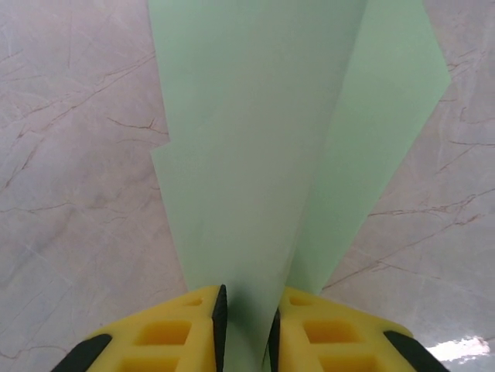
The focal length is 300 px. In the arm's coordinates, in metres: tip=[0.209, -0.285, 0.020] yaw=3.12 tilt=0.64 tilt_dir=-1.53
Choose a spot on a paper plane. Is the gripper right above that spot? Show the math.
Paper plane: pixel (255, 155)
Where the gripper would land: (246, 300)
Offset right in the picture ~ 0.004 m
Offset up in the picture ~ 0.047 m
Picture right, in the arm's axes = (cos(yaw), sin(yaw)) = (cos(3.12), sin(3.12)) = (-1.000, 0.022)
Picture up, in the arm's axes = (-sin(yaw), cos(yaw)) = (-0.022, -1.000)
Move = offset right * picture right + offset up * picture up = 0.004 * (-1.000, 0.022) + 0.047 * (-0.022, -1.000) = (-0.005, -0.047) m
New position = tip + move = (0.209, -0.285) + (-0.005, -0.047) = (0.204, -0.332) m
Length of the move = sqrt((-0.005)**2 + (-0.047)**2) = 0.047 m
Lined up (within 0.02 m)? 0.047 >= 0.02, so no
